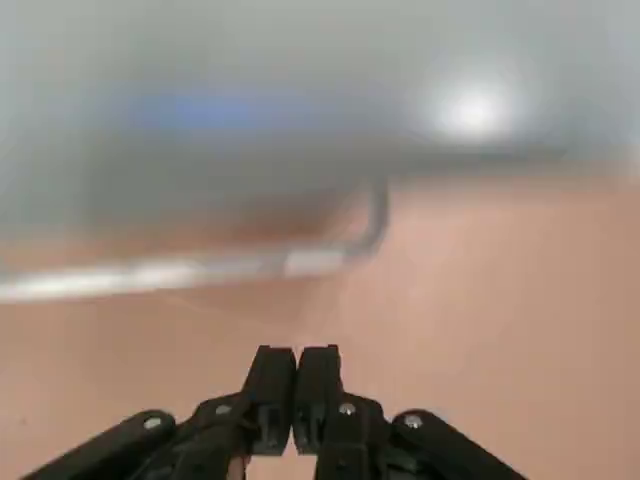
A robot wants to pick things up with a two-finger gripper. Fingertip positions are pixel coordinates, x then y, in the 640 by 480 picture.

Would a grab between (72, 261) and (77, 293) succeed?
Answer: Yes

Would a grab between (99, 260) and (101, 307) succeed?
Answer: No

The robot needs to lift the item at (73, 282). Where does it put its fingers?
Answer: [[43, 266], [49, 292]]

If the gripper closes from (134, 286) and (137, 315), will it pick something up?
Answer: No

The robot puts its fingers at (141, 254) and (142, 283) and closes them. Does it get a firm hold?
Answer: Yes

